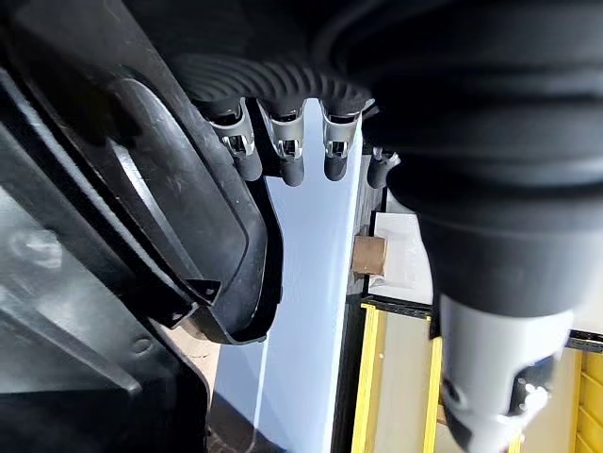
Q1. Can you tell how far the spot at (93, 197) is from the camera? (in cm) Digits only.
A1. 11.9

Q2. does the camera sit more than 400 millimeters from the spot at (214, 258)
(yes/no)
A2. No.

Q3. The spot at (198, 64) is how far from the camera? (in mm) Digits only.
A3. 79

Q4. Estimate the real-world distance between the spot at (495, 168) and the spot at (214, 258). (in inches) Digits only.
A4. 9.2

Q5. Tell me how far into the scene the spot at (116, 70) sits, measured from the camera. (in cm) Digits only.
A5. 16.1

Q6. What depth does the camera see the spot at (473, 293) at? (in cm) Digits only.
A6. 6.0

